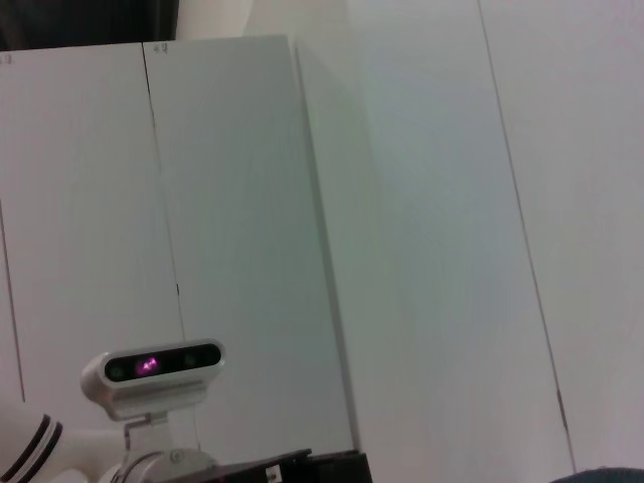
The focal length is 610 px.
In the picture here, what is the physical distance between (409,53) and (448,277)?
0.341 m

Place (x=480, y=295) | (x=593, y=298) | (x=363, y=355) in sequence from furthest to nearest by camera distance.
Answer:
(x=363, y=355)
(x=480, y=295)
(x=593, y=298)

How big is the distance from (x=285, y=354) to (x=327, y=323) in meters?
0.119

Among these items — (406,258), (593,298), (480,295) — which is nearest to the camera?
(593,298)

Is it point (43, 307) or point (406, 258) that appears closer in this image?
point (406, 258)

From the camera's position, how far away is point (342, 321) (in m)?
1.382

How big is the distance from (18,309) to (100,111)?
0.464 metres

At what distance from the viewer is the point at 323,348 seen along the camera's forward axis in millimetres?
1390

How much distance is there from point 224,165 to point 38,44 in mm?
2168

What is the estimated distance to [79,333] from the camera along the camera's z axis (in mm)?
1297

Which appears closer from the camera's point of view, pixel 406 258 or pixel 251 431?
pixel 406 258

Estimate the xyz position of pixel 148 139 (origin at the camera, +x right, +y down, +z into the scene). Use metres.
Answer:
(-0.408, -0.238, 1.387)

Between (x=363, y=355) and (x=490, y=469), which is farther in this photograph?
(x=363, y=355)

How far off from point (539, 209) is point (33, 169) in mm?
1086

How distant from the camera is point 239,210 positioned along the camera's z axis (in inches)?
55.23

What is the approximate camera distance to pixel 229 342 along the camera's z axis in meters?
1.357

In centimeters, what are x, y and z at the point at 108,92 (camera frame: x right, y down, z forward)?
(-49.7, -34.3, 138.5)

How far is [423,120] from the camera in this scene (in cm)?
90.9

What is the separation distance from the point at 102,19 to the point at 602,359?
299.3 centimetres

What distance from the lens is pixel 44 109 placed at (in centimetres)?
135.1

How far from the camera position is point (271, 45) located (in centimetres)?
146.6

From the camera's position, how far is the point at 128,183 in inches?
53.72

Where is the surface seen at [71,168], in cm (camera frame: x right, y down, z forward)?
(-56.2, -16.6, 134.5)
